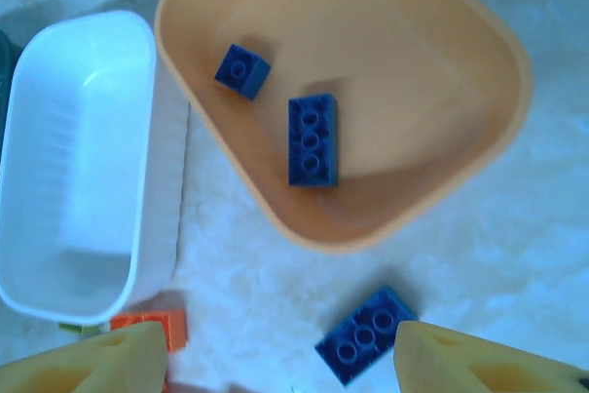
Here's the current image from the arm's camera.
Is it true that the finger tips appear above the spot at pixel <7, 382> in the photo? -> yes
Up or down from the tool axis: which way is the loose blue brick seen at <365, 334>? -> down
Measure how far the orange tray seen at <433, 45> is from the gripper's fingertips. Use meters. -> ~0.245 meters
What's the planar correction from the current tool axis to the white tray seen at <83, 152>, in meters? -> left by 0.196 meters / down by 0.056 meters
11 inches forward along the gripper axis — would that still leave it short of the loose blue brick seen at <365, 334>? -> no
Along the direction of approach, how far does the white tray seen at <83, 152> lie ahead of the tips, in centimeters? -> ~29.7 centimeters
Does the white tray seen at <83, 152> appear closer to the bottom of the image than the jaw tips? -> no
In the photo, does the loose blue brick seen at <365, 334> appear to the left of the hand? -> no
